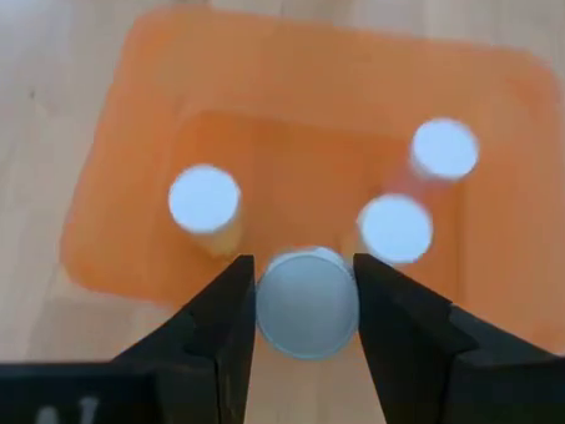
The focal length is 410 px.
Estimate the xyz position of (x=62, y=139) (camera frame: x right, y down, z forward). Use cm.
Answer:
(-12.8, -4.2, 23.0)

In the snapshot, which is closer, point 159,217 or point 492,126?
point 159,217

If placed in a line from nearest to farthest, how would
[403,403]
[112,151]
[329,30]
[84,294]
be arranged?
[403,403] < [84,294] < [112,151] < [329,30]

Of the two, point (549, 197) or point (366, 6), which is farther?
point (366, 6)

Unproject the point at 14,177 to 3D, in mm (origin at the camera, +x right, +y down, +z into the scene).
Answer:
(-151, -19, 221)

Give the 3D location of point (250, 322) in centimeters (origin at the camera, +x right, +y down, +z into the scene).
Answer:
(-0.7, 2.4, 8.6)

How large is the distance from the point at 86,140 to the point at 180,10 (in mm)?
108

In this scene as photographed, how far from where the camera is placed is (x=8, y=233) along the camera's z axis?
0.211 meters

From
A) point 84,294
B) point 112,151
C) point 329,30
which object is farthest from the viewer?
point 329,30

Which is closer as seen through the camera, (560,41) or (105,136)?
(105,136)

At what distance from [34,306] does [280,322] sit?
0.164m

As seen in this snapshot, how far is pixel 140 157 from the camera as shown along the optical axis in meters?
0.229

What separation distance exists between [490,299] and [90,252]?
209 millimetres

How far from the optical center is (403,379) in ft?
0.252

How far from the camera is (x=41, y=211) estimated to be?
0.216m

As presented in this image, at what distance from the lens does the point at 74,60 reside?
248 millimetres

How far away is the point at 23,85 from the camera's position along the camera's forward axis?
9.50 inches

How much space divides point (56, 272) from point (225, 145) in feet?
0.370

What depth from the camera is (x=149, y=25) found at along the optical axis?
0.850 ft

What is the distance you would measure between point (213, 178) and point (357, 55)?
6.05 inches

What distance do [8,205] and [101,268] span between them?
0.218 ft

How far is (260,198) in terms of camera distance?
0.223 meters

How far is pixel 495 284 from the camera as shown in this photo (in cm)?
21.2
